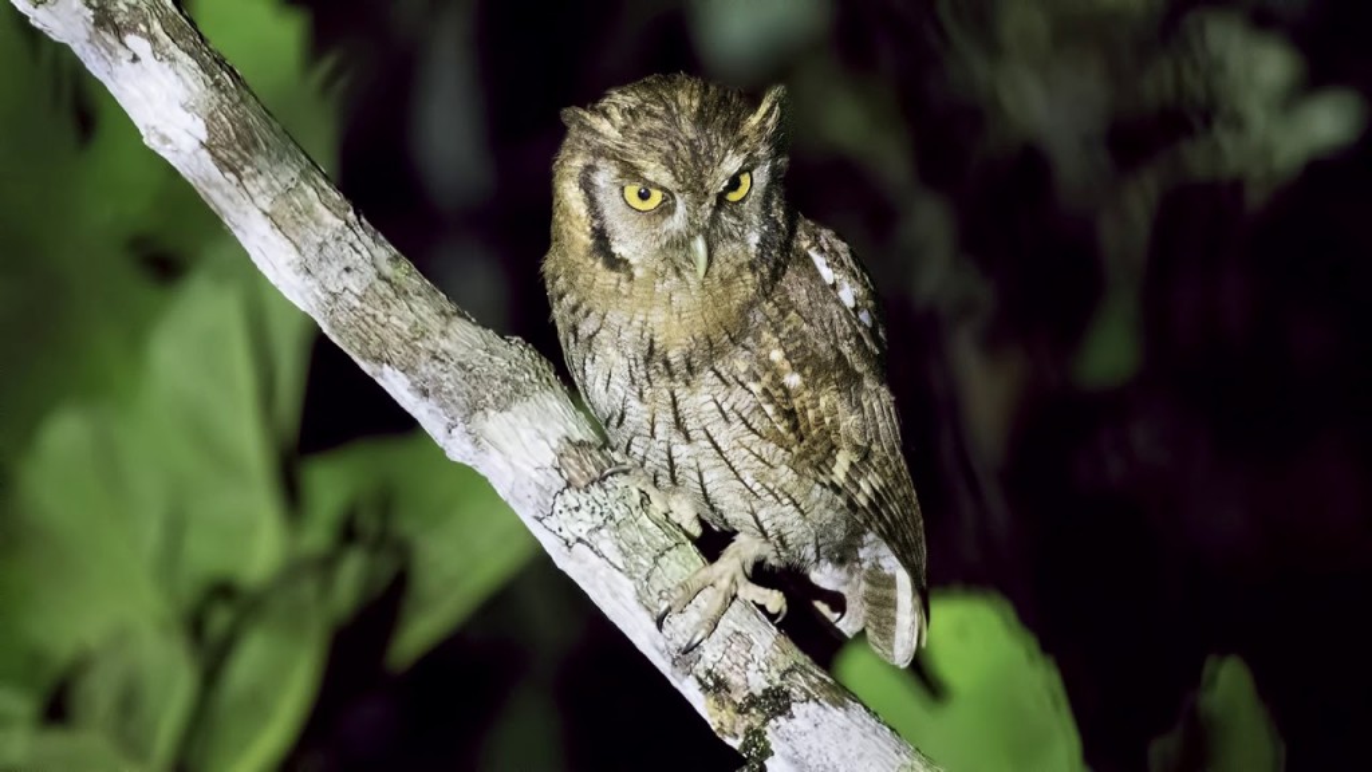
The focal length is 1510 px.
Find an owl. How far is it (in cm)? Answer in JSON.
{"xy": [736, 355], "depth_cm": 48.3}
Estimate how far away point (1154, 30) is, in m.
0.56
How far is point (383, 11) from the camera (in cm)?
45.3
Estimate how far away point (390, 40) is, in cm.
45.4
